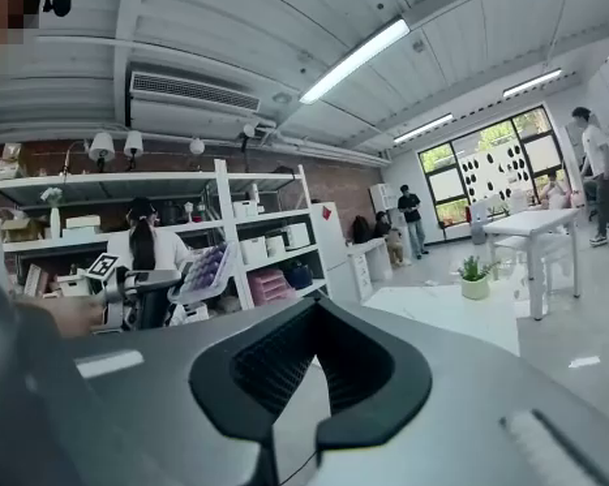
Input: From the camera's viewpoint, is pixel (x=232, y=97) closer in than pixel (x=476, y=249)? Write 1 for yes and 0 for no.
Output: 1
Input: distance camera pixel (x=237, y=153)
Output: About 2.46 metres
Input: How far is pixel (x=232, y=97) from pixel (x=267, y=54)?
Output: About 0.55 metres
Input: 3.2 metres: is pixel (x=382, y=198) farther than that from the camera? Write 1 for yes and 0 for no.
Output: 1
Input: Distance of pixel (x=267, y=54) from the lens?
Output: About 1.33 metres
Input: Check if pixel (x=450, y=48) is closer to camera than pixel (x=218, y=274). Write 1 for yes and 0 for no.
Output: 0
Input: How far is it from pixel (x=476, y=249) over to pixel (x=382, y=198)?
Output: About 2.34 metres
